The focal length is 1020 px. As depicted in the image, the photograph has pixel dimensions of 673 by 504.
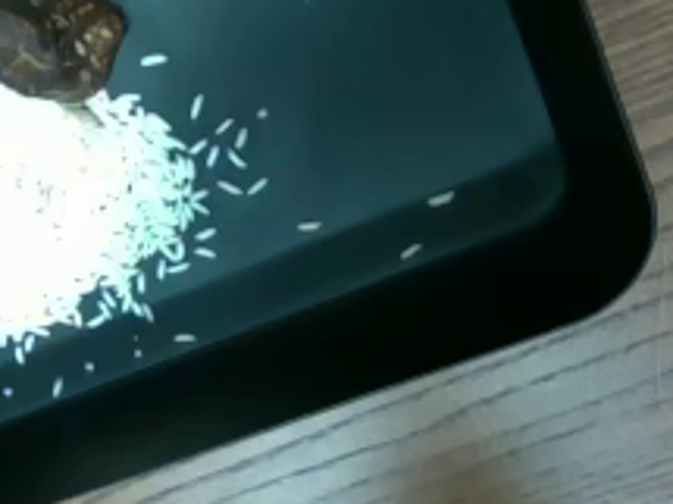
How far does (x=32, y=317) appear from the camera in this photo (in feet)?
0.952

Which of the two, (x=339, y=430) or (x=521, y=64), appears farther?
(x=339, y=430)

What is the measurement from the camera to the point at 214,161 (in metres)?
0.275

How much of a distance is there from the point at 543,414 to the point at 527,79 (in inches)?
3.97

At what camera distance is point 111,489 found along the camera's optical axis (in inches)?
12.54

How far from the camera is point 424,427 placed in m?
0.313

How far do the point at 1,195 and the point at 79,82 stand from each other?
0.046 m

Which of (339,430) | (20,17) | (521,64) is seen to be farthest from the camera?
(339,430)

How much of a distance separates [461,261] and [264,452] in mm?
85

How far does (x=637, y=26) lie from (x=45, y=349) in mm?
184

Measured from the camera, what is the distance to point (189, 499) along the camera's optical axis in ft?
1.052

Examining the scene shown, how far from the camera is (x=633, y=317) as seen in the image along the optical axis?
0.986 ft

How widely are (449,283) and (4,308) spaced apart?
12.8cm

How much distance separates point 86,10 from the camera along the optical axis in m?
0.248

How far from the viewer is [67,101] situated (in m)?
0.260

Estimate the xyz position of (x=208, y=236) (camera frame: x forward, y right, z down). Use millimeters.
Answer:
(283, -37, -4)

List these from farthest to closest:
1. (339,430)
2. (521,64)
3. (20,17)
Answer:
(339,430)
(521,64)
(20,17)

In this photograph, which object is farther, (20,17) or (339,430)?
(339,430)

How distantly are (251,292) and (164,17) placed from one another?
8.1cm

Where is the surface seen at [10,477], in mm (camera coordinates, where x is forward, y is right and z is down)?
(292, -97, 67)

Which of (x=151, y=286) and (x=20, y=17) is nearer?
(x=20, y=17)

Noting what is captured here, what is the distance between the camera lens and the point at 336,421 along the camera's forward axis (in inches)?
12.25

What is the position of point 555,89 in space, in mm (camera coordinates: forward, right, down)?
(269, 54, -41)
